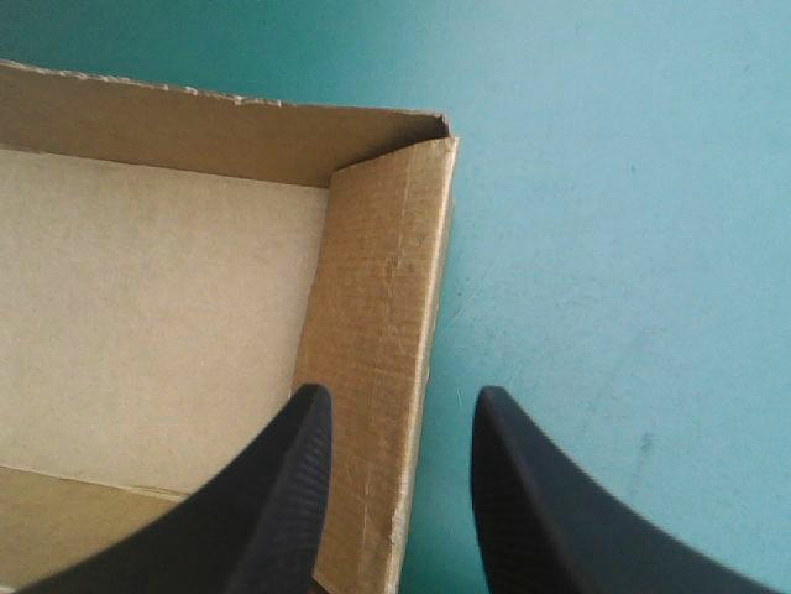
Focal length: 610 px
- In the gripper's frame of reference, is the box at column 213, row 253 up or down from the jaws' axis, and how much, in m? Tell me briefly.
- Shift 0.033 metres down.
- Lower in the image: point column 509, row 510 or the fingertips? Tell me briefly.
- In the image, point column 509, row 510 appears lower than the fingertips.
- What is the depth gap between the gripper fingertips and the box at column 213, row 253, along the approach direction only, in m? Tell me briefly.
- 0.201 metres forward.
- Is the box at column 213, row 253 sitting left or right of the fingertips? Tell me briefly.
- Left, as far as I can tell.
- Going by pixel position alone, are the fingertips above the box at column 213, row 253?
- No.
